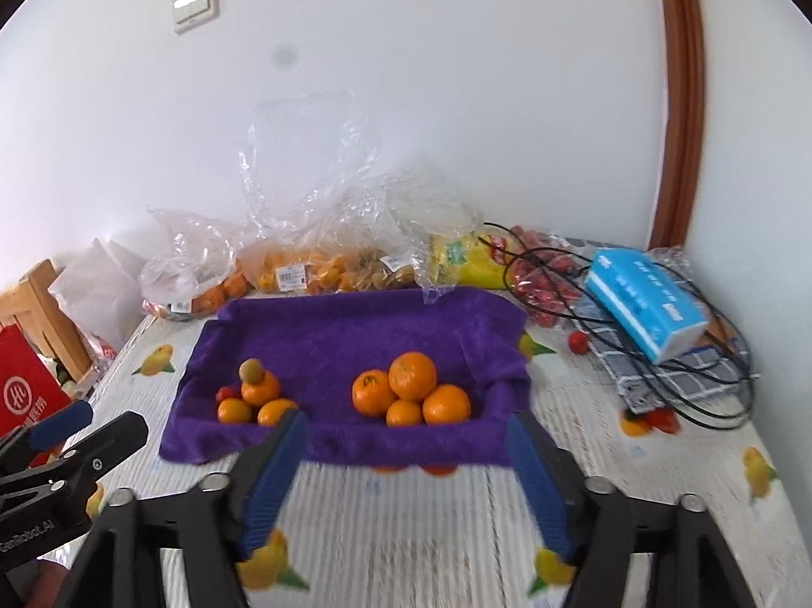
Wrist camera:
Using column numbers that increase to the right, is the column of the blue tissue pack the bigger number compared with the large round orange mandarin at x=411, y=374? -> yes
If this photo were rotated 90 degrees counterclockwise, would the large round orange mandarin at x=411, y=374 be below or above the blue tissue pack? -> below
